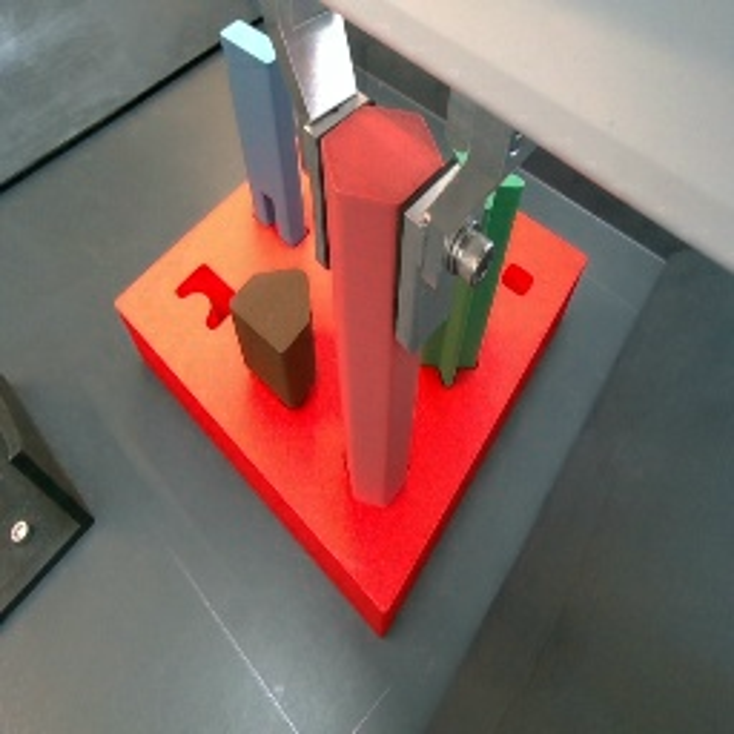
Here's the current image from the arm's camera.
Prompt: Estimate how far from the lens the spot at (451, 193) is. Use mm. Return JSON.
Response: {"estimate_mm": 109}

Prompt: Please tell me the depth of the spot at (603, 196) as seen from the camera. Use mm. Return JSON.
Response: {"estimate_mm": 387}

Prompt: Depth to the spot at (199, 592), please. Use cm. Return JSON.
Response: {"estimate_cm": 26.3}

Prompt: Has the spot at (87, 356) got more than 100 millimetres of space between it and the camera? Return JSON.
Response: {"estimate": true}

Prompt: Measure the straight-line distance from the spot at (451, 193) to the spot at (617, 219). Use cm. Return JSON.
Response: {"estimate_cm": 35.0}

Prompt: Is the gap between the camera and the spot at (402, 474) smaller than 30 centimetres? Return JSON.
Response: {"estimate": true}

